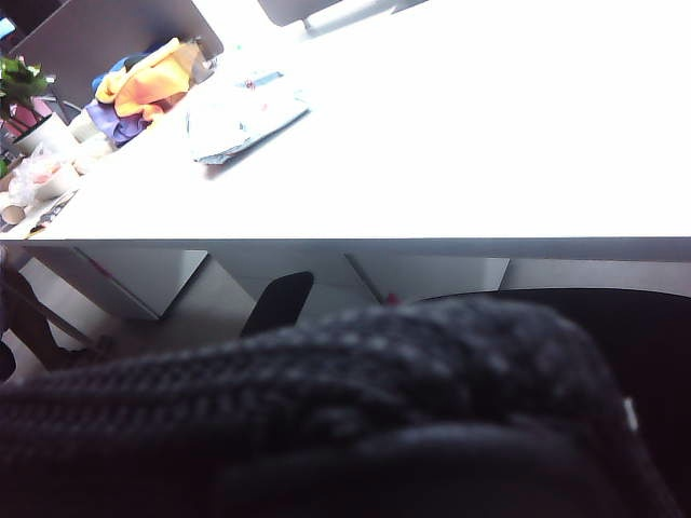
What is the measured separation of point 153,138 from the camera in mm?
1284

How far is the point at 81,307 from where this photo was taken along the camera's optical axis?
3005mm

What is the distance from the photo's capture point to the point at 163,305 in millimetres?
2422

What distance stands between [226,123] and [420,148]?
1.477 ft

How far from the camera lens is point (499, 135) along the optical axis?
49.8 cm

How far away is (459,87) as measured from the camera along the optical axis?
617 millimetres

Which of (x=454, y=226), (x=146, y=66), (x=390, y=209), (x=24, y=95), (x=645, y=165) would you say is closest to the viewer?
(x=645, y=165)

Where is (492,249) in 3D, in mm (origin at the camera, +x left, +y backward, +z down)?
(-117, -407, -6)

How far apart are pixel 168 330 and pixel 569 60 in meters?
2.163

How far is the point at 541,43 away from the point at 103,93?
127.4cm

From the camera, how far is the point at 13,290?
2.334m

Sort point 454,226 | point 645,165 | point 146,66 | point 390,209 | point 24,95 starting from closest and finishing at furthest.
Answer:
point 645,165
point 454,226
point 390,209
point 146,66
point 24,95

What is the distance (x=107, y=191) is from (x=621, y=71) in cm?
106.6

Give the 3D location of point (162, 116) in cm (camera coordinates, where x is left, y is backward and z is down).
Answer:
(54.6, -142.4, -40.9)

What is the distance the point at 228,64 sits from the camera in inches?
58.54

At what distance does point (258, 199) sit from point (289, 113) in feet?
0.738

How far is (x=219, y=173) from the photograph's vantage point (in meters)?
0.845

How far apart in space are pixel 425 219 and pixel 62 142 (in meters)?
1.674

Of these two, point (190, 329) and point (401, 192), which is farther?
point (190, 329)

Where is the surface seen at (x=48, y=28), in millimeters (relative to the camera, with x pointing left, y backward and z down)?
(997, -1611, -752)

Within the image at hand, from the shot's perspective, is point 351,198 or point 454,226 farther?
point 351,198

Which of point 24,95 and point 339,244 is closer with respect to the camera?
point 339,244

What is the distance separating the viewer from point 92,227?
1.008 metres
